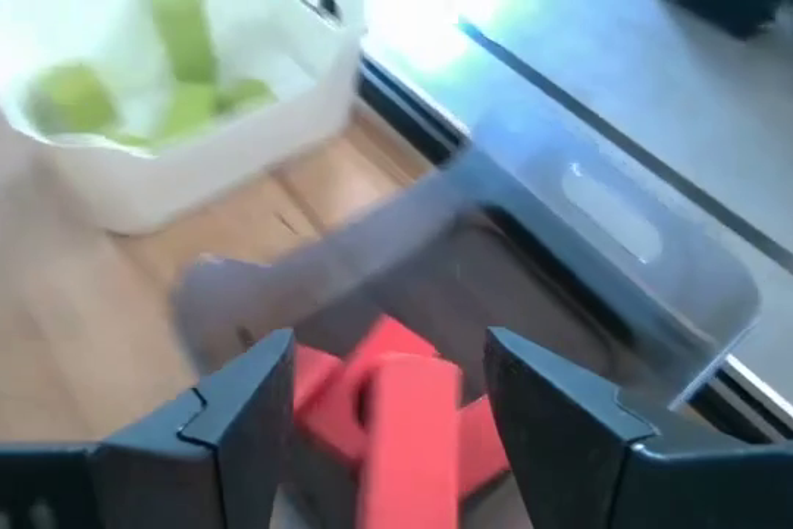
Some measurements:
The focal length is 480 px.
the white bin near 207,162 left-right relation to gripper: left
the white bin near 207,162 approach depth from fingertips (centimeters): 17.8
